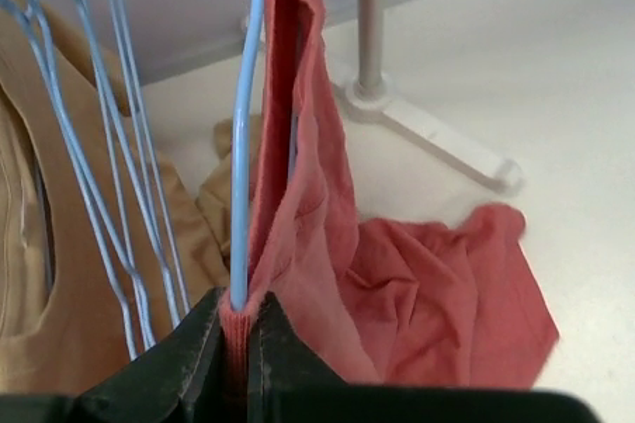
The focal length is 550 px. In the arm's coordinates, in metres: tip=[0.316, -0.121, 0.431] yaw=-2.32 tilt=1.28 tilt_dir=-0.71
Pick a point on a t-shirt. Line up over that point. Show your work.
T-shirt: at (405, 285)
Spot straight below the gripper: (238, 299)
Gap right in the image ≈ 0.103 m
Gap up in the image ≈ 0.122 m
Image right, in the arm's axes = (cos(yaw), sin(yaw)) = (cos(-2.32), sin(-2.32)) = (-0.681, -0.732)
Image up, in the arm's axes = (-sin(yaw), cos(yaw)) = (0.732, -0.681)
Move = gap right × image right + gap up × image up = 0.103 × (-0.681, -0.732) + 0.122 × (0.732, -0.681) = (0.019, -0.158) m
New position = tip + move = (0.316, -0.121) + (0.019, -0.158) = (0.335, -0.279) m
Length of the move = √(0.019² + (-0.158)²) = 0.159 m
Already lined up (within 0.02 m)? 0.159 ≥ 0.02, so no
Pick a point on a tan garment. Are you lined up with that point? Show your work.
Tan garment: at (25, 215)
Spot straight below the gripper: (238, 299)
Gap right in the image ≈ -0.156 m
Gap up in the image ≈ 0.098 m
Image right, in the arm's axes = (cos(yaw), sin(yaw)) = (cos(-2.32), sin(-2.32)) = (-0.681, -0.732)
Image up, in the arm's axes = (-sin(yaw), cos(yaw)) = (0.732, -0.681)
Move = gap right × image right + gap up × image up = -0.156 × (-0.681, -0.732) + 0.098 × (0.732, -0.681) = (0.178, 0.047) m
New position = tip + move = (0.316, -0.121) + (0.178, 0.047) = (0.494, -0.074) m
Length of the move = √(0.178² + 0.047²) = 0.184 m
Lined up (within 0.02 m)? 0.184 ≥ 0.02, so no
